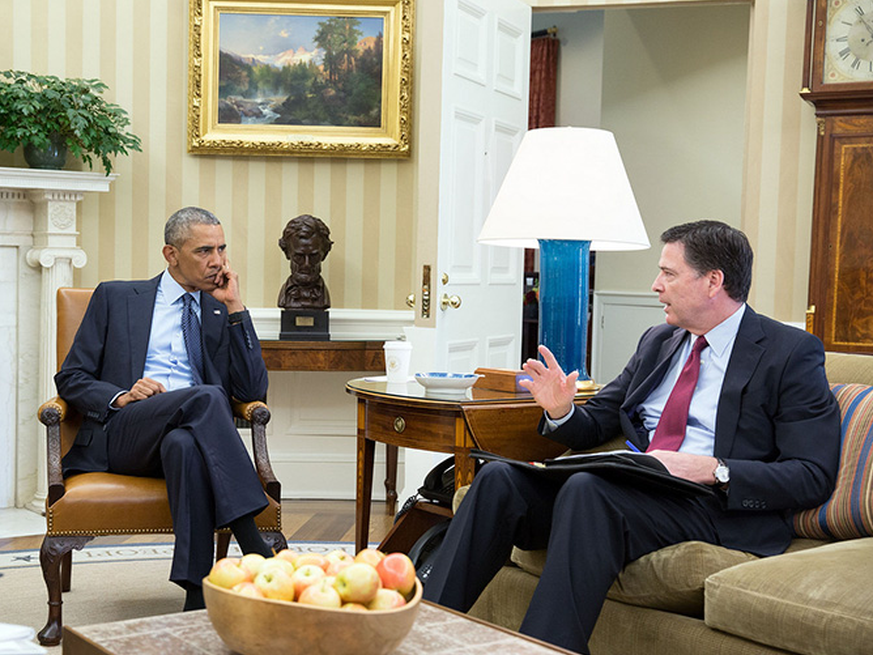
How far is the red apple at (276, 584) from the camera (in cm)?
163.5
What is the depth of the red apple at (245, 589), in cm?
164.7
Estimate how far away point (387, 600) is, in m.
1.639
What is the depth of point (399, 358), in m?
3.422
